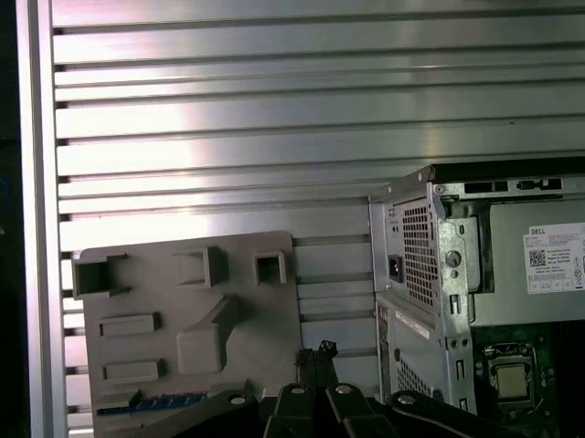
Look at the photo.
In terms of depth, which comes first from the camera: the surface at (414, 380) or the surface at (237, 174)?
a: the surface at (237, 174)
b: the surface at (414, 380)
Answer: b: the surface at (414, 380)
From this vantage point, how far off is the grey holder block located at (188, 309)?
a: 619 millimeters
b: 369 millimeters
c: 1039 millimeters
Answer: b: 369 millimeters
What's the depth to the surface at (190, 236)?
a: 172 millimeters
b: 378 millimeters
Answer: b: 378 millimeters
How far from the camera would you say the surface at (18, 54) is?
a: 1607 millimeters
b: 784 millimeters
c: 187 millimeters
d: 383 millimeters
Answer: d: 383 millimeters
